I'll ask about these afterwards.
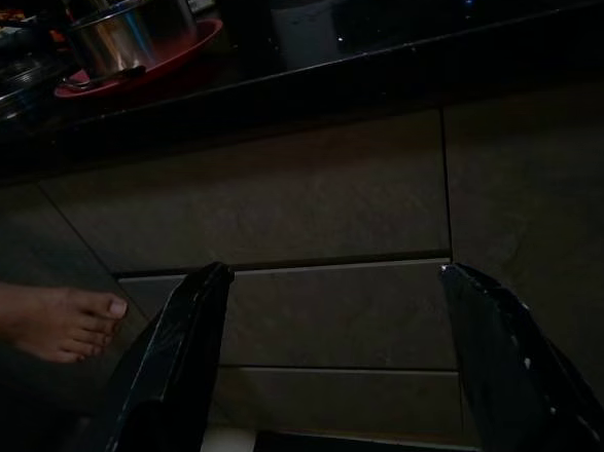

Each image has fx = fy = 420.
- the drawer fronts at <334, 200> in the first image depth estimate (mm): 450
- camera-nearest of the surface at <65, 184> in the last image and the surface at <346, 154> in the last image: surface at <346, 154> in the last image
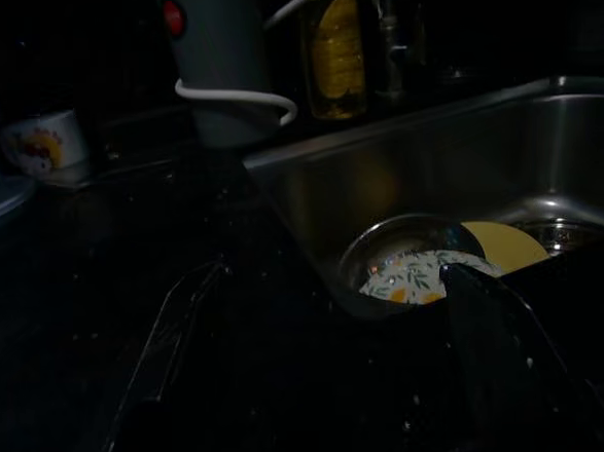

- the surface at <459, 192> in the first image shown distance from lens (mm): 410
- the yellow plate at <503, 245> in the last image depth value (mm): 501
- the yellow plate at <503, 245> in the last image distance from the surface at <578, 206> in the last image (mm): 228
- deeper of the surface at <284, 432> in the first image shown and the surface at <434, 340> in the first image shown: surface at <284, 432> in the first image shown
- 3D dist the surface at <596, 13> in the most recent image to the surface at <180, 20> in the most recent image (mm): 663
